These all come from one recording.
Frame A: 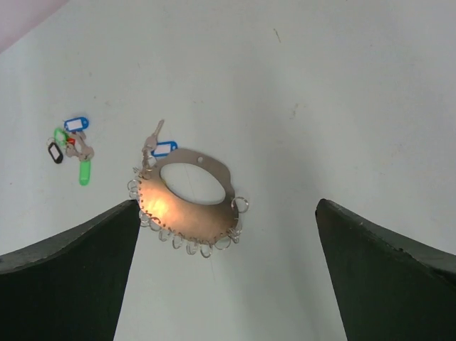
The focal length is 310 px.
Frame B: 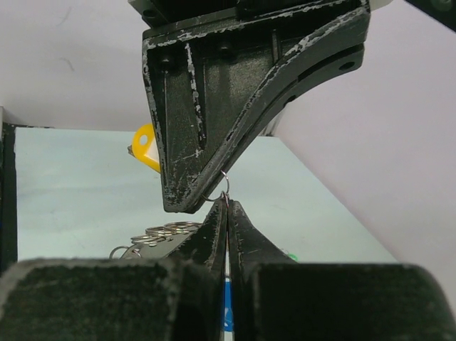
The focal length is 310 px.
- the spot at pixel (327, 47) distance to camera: 126 millimetres
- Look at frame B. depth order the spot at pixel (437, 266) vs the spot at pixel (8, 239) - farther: the spot at pixel (437, 266)
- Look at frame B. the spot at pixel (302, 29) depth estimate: 128 millimetres
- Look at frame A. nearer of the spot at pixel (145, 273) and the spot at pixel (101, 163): the spot at pixel (145, 273)
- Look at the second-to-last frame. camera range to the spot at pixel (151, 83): 499 millimetres
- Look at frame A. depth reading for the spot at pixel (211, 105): 444 millimetres
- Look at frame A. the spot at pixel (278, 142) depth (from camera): 394 millimetres
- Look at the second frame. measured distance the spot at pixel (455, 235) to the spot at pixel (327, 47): 647 millimetres
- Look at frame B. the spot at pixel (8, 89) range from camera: 626 millimetres
